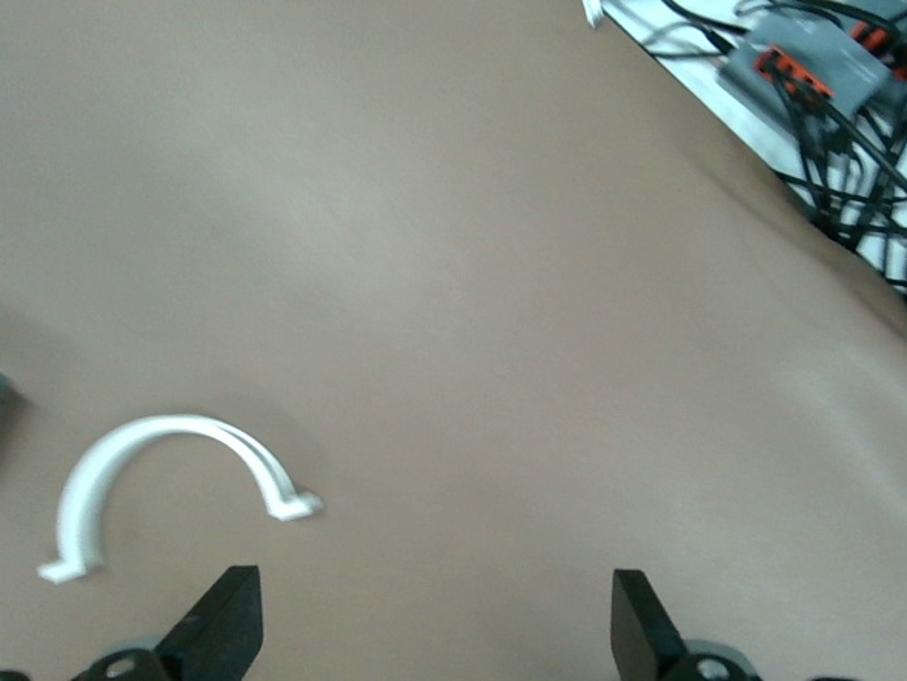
[request] I want to know the distance between the gripper fingertips and the white curved plastic clip at column 179, row 425. Measure in mm. Number only.
[reply] 341
